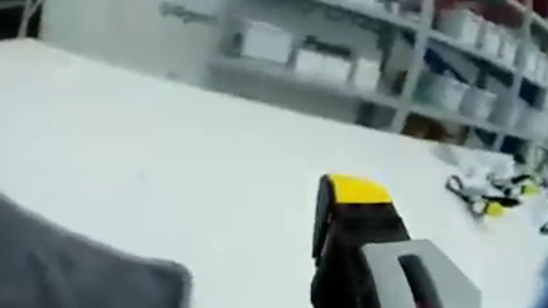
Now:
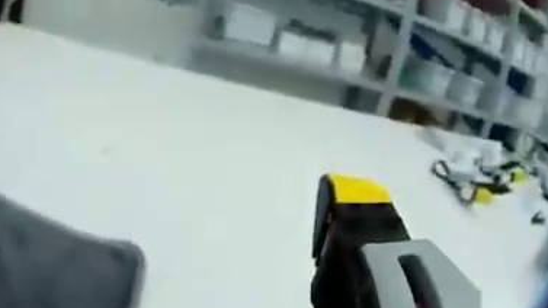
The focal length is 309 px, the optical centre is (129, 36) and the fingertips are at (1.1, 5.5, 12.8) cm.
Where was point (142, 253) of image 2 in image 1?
[189, 273]
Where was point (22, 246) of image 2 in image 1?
[69, 271]
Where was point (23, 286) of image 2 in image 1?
out of view
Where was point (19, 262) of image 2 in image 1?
[67, 287]
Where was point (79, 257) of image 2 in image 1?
[124, 278]
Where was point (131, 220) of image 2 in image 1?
[162, 238]
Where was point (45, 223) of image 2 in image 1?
[91, 245]
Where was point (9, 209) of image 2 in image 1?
[54, 234]
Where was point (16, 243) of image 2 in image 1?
[63, 268]
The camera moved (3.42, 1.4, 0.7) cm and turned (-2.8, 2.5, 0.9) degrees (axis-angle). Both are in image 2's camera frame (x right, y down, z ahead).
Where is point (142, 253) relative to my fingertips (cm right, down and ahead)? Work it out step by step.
In image 1: (189, 273)
Lens distortion: too large to triangulate
Estimated depth ≈ 23.4 cm
Right of the camera ≈ 1.2 cm
Down from the camera ≈ 20.2 cm
Offset = (right, down, depth) - fingertips = (1.2, 20.2, 23.4) - (1.1, 5.5, 12.8) = (0.1, 14.7, 10.6) cm
If I closed now, would that point be between the fingertips? no
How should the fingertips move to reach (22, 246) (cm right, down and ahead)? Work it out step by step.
In image 1: (69, 271)
Lens distortion: too large to triangulate
Estimated depth ≈ 22.1 cm
Right of the camera ≈ -9.8 cm
Down from the camera ≈ 19.2 cm
Offset = (right, down, depth) - fingertips = (-9.8, 19.2, 22.1) - (1.1, 5.5, 12.8) = (-10.9, 13.7, 9.3) cm
If I closed now, would that point be between the fingertips? no
